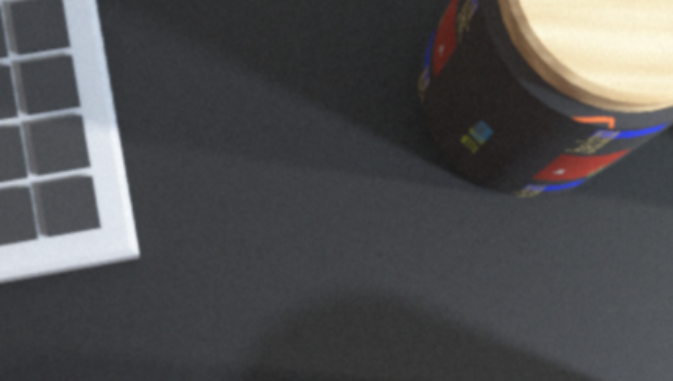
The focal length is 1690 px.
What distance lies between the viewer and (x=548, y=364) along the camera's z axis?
0.53 meters

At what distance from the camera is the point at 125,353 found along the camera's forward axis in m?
0.52

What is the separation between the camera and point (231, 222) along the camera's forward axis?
0.53 metres

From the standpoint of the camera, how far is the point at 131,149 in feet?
1.75

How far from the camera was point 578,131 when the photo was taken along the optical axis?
1.402 ft

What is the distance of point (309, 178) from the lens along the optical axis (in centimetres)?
53.7

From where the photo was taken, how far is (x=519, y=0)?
0.40 m
